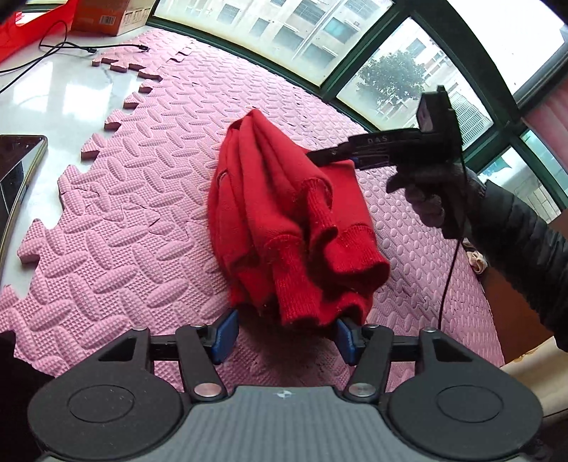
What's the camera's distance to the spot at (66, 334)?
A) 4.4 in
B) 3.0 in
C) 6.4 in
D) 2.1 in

A)

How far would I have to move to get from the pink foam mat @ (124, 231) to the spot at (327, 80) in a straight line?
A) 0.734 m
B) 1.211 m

A)

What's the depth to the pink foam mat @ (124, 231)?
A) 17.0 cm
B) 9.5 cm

A)

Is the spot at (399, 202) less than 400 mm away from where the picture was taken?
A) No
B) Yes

A)

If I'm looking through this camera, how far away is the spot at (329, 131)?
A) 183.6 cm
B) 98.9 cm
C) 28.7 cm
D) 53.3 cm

D)

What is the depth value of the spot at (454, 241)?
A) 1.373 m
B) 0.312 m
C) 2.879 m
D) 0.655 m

D)

